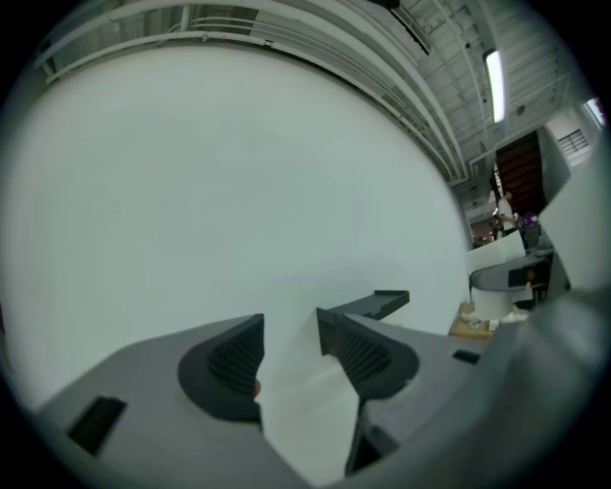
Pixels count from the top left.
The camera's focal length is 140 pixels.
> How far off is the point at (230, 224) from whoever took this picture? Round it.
about 22 centimetres
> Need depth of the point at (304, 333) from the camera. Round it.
about 23 centimetres
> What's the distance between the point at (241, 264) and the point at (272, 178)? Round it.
about 18 centimetres
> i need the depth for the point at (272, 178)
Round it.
about 27 centimetres
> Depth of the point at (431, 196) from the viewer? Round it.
about 86 centimetres
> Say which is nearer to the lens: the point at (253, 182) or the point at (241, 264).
the point at (241, 264)
